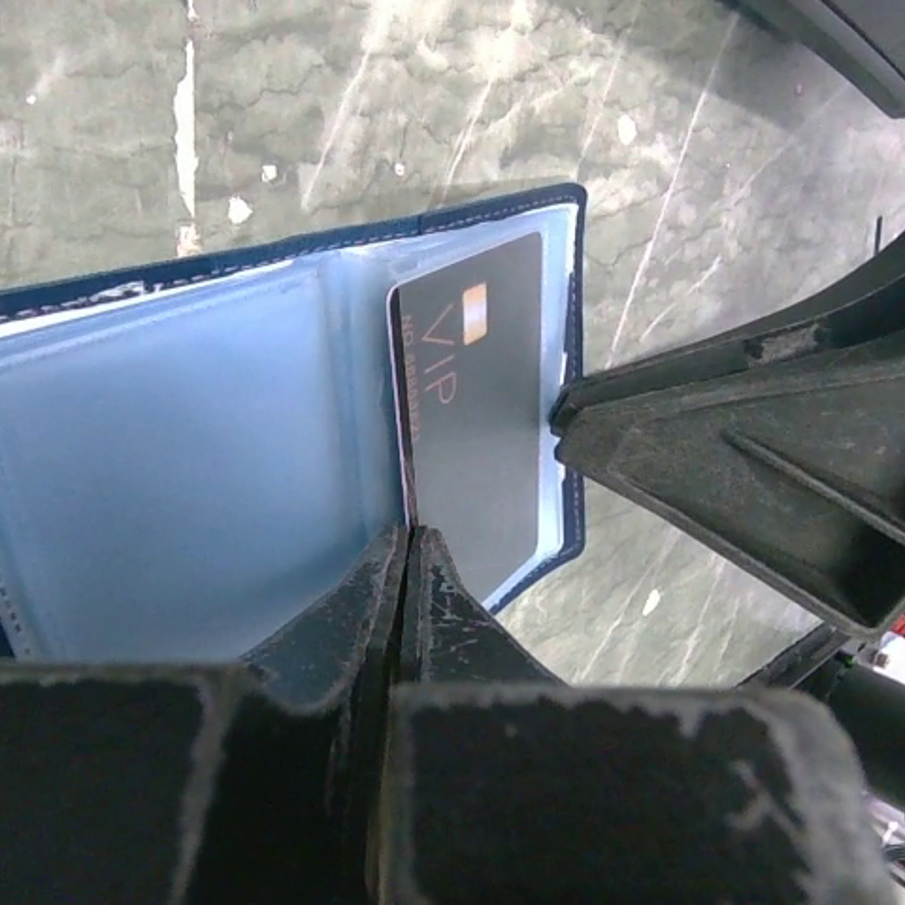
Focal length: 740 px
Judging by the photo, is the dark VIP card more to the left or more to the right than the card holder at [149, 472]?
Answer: Right.
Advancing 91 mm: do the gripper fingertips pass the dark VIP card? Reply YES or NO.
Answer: YES.
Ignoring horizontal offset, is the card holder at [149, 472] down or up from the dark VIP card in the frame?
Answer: Down.
